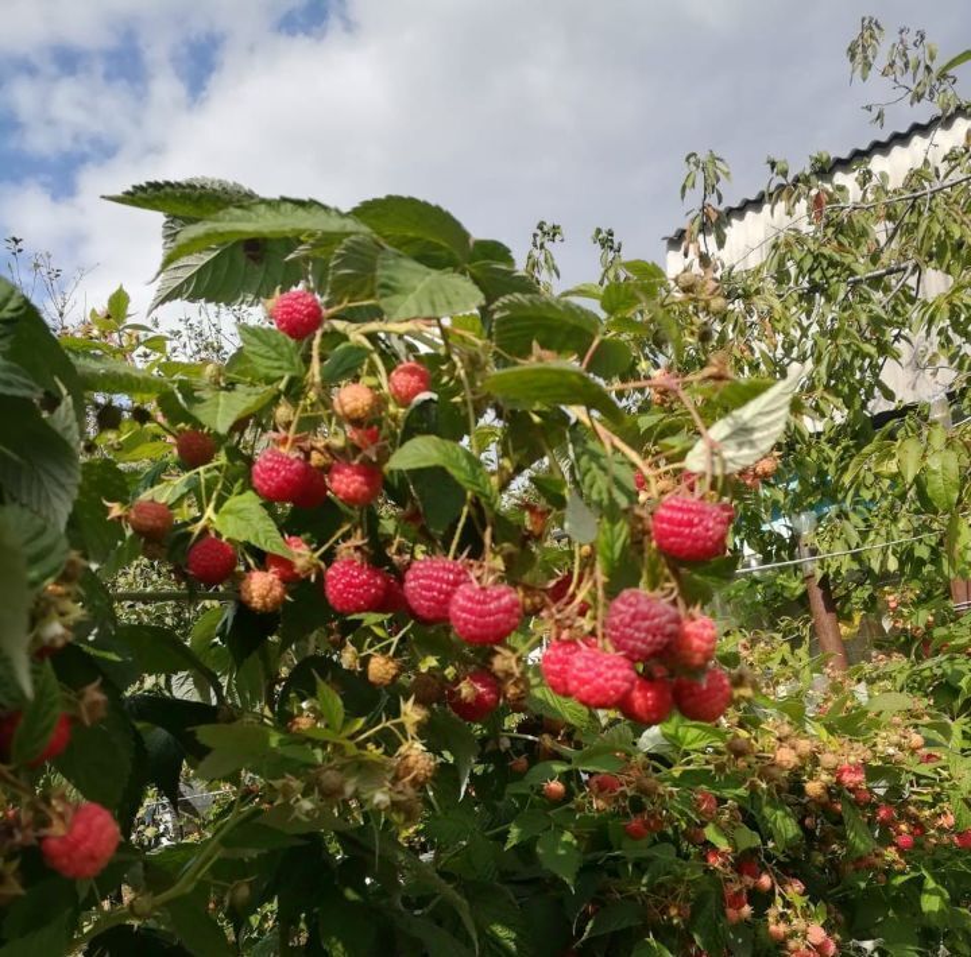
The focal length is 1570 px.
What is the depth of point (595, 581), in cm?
48.6
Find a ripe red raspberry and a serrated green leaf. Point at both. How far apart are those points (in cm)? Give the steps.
Ripe red raspberry: pixel (691, 527), depth ≈ 45.1 cm
Serrated green leaf: pixel (259, 224), depth ≈ 48.6 cm
Offset in the image plane ≈ 15.9 cm
Depth offset = 48.6 - 45.1 = 3.5 cm
Straight-line distance = sqrt(offset in the image plane^2 + depth offset^2) = sqrt(15.9^2 + 3.5^2) = 16.3 cm
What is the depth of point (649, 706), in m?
0.471
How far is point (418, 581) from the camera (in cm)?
50.0
